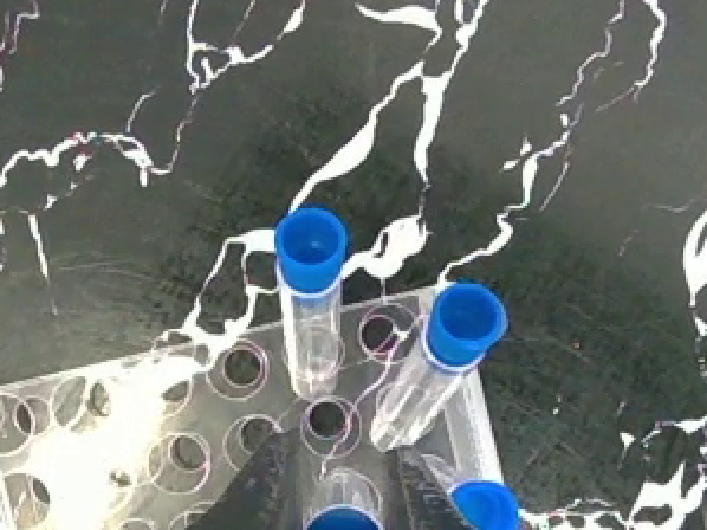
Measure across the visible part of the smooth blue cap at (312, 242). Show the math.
Real span ≈ 1.7 cm
Endpoints: (312, 207), (312, 296)
Span in pixels = 296 - 207 = 89 px
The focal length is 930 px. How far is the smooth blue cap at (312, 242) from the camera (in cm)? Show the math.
Distance from the camera = focal length · real span / span in pixels = 930 · 1.7 / 89 = 17.8 cm
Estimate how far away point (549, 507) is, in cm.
25.9
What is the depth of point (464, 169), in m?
0.26
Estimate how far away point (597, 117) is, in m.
0.26
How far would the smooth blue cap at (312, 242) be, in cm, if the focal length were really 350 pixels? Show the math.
Distance from the camera = focal length · real span / span in pixels = 350 · 1.7 / 89 = 6.7 cm
